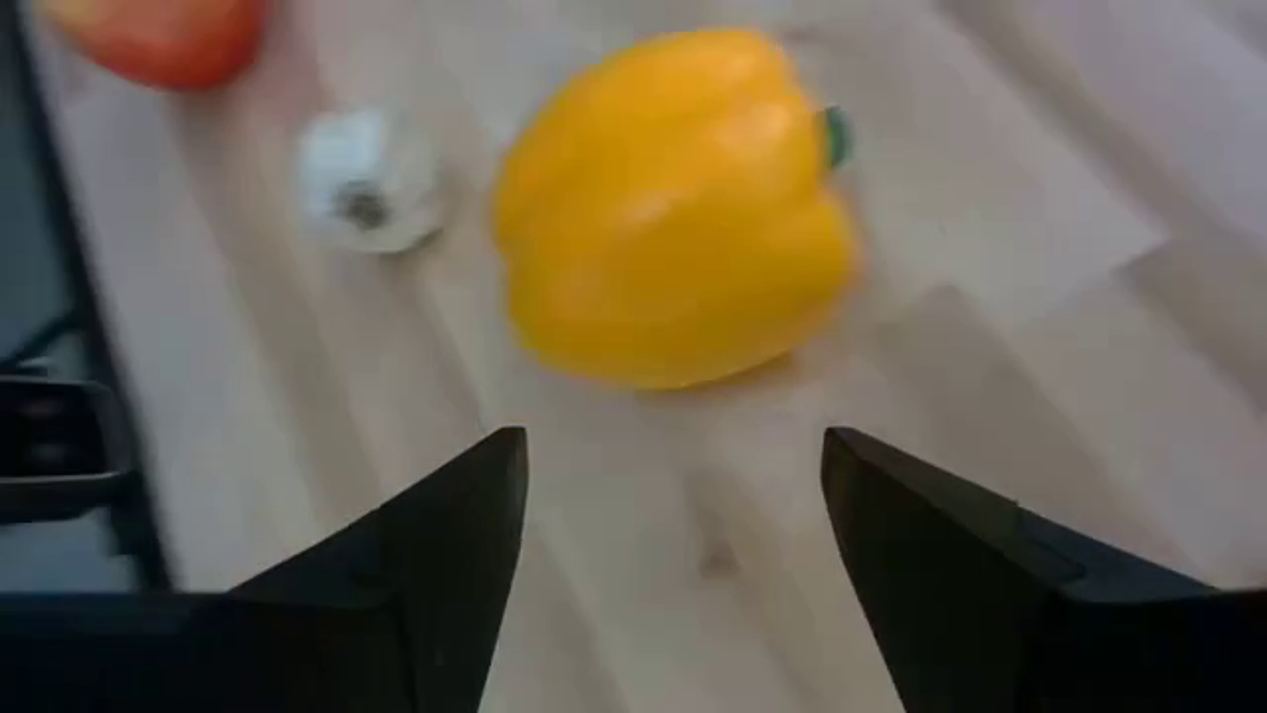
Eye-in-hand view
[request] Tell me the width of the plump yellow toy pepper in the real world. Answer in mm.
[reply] About 70 mm.
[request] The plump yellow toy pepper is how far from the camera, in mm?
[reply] About 124 mm.
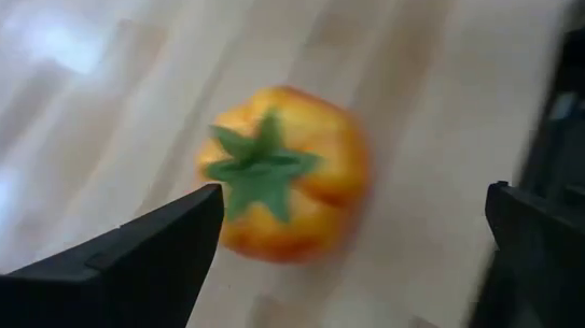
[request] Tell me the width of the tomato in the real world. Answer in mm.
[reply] About 72 mm.
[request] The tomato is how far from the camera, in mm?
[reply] About 137 mm.
